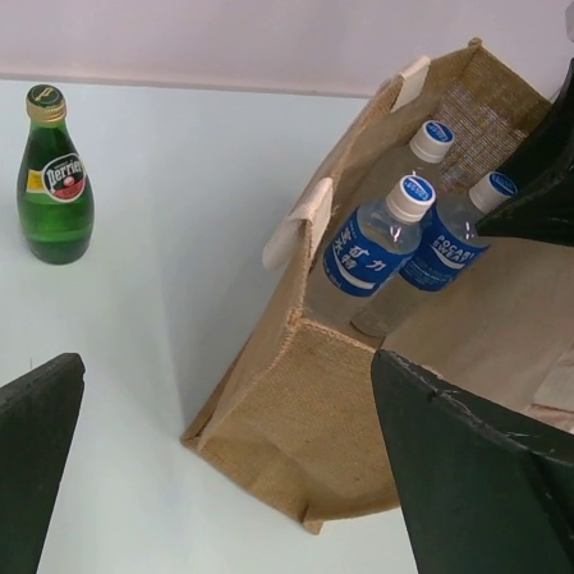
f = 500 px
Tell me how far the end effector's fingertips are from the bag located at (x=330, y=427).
17.6 centimeters.
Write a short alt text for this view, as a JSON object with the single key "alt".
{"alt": "Three blue-labelled drink bottles in a tan woven bag, with a green Perrier bottle standing nearby on a pale surface"}
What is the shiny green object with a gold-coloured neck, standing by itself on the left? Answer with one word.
Bottle
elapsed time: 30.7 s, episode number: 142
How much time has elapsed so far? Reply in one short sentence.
The elapsed time is 30.7 s.
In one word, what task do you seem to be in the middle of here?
Packing
